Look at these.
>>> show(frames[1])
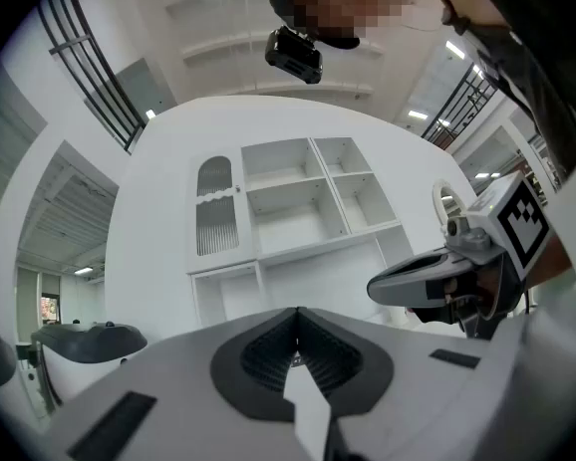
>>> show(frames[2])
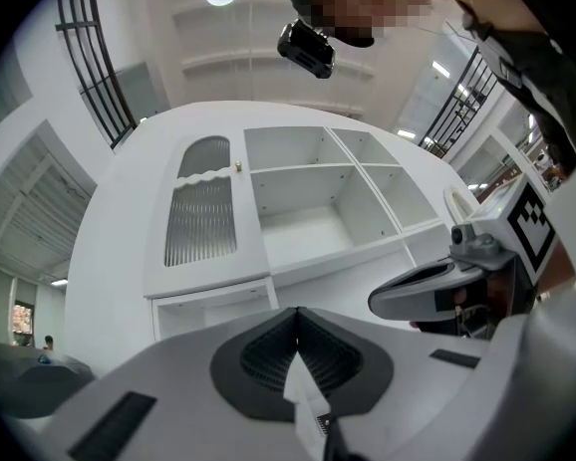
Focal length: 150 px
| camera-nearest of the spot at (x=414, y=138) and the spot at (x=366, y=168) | The spot at (x=366, y=168) |
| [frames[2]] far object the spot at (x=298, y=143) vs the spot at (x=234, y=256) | The spot at (x=298, y=143) |
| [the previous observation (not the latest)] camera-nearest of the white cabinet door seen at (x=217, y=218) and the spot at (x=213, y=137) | The white cabinet door seen at (x=217, y=218) |
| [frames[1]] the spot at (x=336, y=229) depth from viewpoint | 718 mm |
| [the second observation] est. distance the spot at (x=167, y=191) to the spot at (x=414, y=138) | 6959 mm |
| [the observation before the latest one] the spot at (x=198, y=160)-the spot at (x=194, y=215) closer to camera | The spot at (x=194, y=215) |
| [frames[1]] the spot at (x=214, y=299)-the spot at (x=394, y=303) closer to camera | The spot at (x=394, y=303) |
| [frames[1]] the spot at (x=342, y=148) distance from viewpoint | 908 mm |
